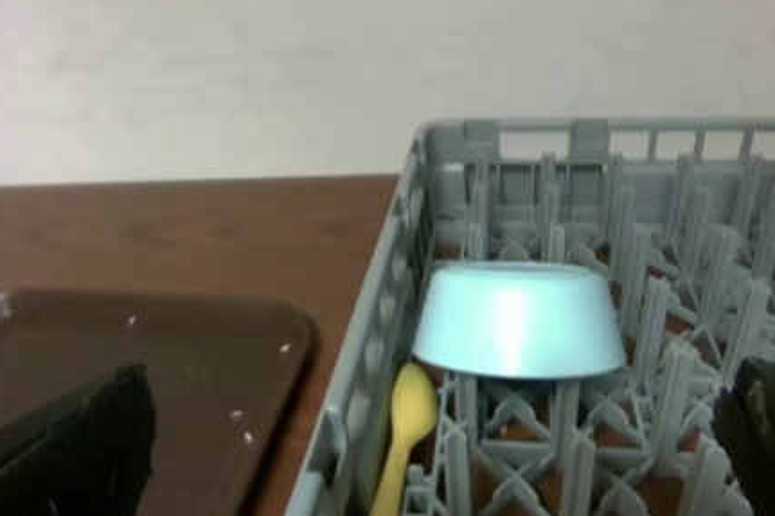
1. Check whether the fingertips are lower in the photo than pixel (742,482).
no
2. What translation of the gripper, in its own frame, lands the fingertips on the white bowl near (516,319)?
0.041 m right, then 0.099 m down, then 0.162 m forward
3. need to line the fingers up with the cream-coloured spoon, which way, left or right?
left
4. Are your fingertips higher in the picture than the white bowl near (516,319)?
no
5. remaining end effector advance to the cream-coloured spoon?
about 0.186 m
